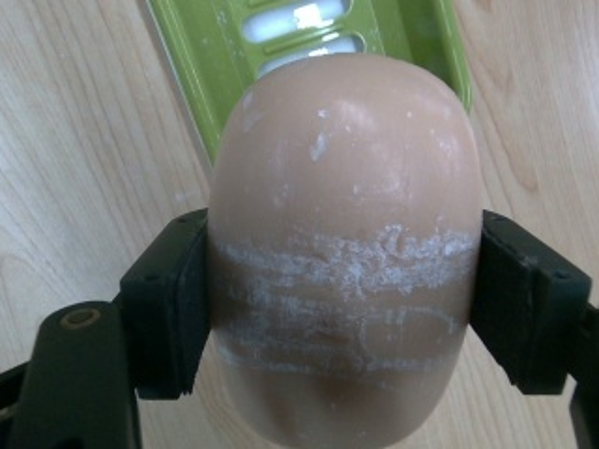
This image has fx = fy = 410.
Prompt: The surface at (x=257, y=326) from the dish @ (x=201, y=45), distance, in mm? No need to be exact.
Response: 102

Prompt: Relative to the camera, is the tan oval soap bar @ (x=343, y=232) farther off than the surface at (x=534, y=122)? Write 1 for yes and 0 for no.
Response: 0

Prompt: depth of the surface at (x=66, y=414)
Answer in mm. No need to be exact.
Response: 48

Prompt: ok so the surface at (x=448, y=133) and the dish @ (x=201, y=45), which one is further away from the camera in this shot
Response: dish @ (x=201, y=45)

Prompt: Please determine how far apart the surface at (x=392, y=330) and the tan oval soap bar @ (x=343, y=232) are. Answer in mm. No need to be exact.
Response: 19

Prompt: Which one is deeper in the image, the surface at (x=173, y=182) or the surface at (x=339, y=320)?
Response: surface at (x=173, y=182)

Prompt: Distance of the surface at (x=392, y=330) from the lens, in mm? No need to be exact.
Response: 67

